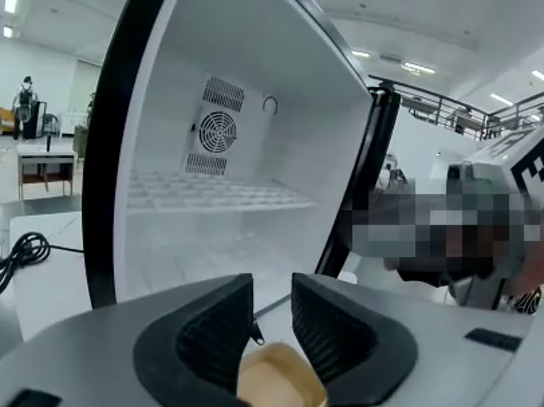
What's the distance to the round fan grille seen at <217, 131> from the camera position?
368 millimeters
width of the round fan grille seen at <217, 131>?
71 millimeters
